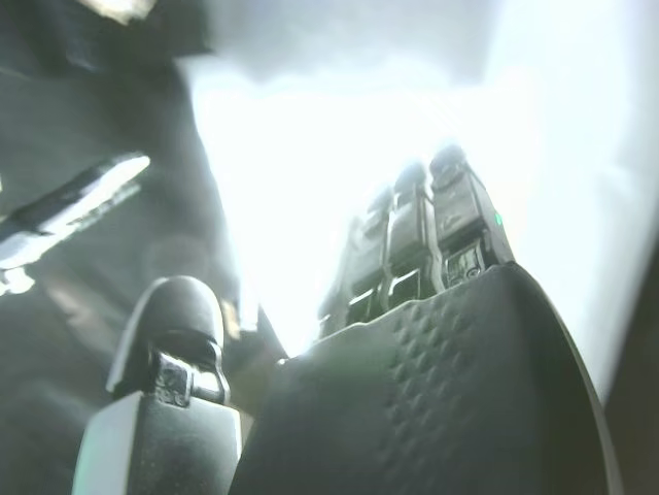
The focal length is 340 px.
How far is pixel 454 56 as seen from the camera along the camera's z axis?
13.73 inches

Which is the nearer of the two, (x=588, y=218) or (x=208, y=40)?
(x=588, y=218)

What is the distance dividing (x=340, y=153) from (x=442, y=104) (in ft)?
0.531

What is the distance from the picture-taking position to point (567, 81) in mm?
258

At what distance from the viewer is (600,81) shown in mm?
239

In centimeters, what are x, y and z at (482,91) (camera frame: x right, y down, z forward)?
(13.2, -17.5, 34.4)

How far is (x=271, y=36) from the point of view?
1.480 ft

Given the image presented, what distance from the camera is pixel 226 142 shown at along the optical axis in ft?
2.011

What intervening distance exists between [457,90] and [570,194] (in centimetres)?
16.0

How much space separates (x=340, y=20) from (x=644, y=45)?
0.312 m

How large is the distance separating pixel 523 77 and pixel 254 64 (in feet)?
1.214

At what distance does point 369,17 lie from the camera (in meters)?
0.383

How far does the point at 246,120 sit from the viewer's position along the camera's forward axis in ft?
1.820

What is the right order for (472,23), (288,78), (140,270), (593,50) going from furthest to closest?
(140,270), (288,78), (472,23), (593,50)

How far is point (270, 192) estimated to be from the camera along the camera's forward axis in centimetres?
61.5

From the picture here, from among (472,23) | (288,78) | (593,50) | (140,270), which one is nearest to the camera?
(593,50)

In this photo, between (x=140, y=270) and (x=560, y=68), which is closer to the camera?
(x=560, y=68)

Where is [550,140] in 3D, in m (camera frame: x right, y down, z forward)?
(0.171, -0.106, 0.292)

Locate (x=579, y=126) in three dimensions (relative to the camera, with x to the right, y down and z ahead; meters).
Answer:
(0.179, -0.108, 0.266)

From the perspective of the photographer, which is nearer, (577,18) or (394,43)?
(577,18)

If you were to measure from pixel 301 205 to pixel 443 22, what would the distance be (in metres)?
0.338

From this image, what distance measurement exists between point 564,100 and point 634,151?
2.53 inches

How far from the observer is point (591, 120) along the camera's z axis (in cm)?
25.6
